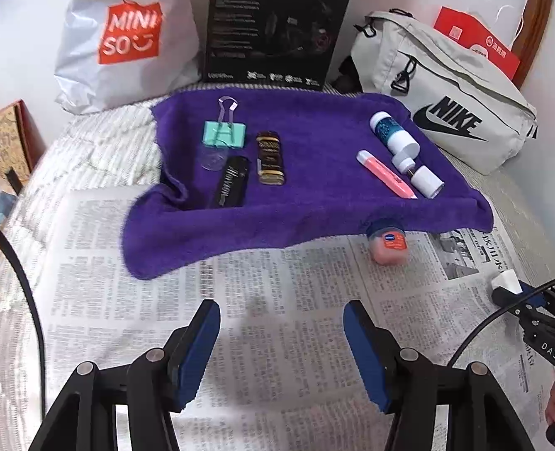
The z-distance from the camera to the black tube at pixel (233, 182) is 21.2 centimetres.
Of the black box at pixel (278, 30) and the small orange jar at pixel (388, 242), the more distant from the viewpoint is the black box.
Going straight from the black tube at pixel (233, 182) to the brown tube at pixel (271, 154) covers 5.8 centimetres.
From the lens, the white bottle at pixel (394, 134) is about 28.8 centimetres away.
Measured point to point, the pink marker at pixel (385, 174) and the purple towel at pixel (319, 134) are 9.8 centimetres apart.
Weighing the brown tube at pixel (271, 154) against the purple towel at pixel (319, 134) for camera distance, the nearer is the brown tube.
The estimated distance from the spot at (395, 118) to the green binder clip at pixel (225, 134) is 26.1 centimetres.
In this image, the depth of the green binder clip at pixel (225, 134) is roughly 25.3 centimetres.
